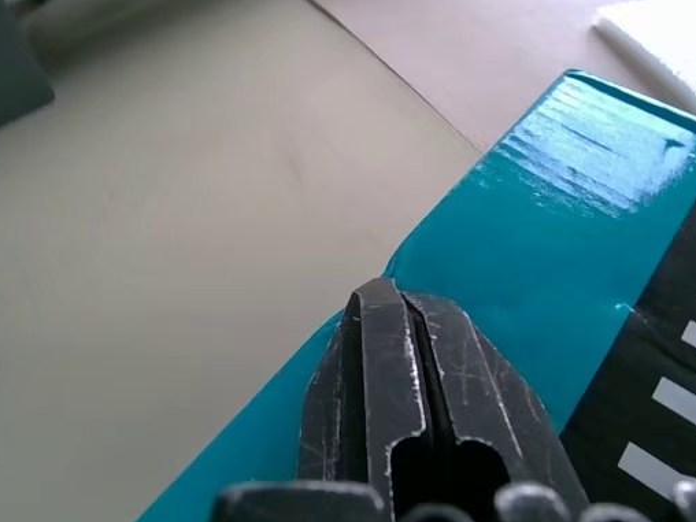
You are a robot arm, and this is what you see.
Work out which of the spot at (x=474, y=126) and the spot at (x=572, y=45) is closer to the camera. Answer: The spot at (x=474, y=126)
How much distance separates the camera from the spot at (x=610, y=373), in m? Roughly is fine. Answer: 0.11 meters
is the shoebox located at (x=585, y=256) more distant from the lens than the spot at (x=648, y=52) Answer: No
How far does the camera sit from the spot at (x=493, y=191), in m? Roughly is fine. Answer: 0.14 meters
